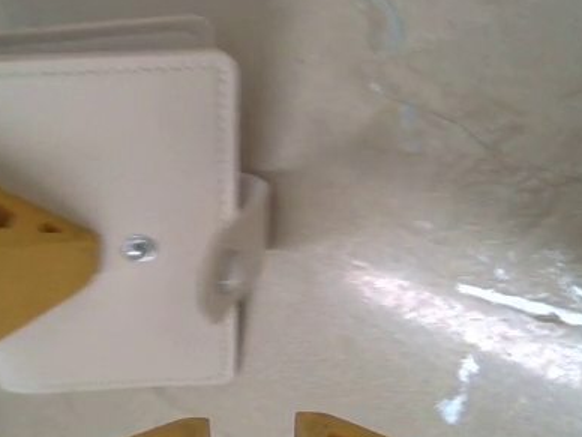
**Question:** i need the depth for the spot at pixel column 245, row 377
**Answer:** 18.3 centimetres from the camera.

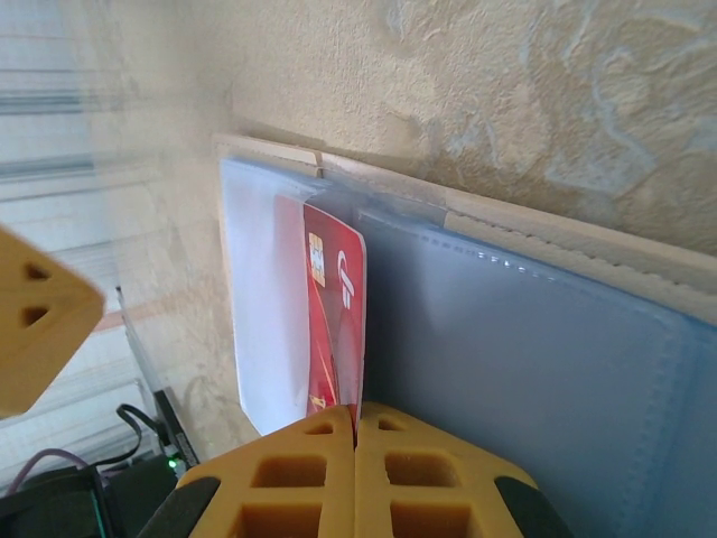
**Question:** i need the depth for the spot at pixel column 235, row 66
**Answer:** 13.4 centimetres from the camera.

